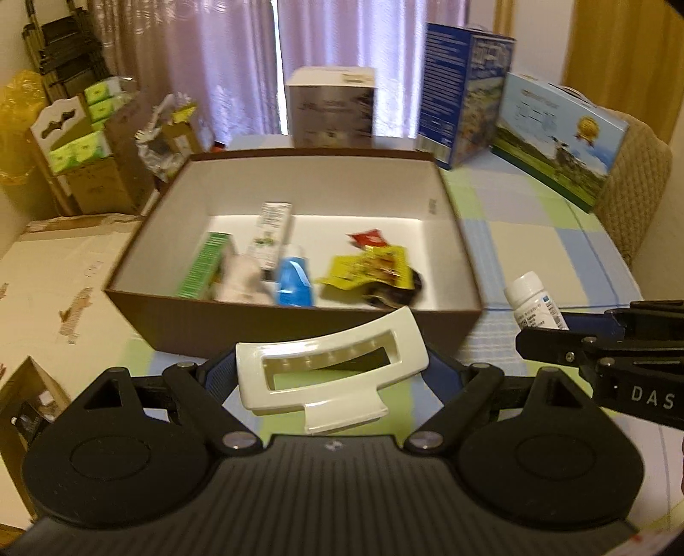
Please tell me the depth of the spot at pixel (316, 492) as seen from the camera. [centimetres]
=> 4.6 cm
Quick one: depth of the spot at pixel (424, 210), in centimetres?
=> 44.6 cm
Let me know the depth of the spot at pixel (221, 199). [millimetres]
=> 460 mm
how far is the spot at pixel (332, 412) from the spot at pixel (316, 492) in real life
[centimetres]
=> 7.5 cm
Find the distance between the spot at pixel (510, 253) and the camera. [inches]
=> 17.0 in
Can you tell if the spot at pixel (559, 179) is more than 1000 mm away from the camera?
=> no
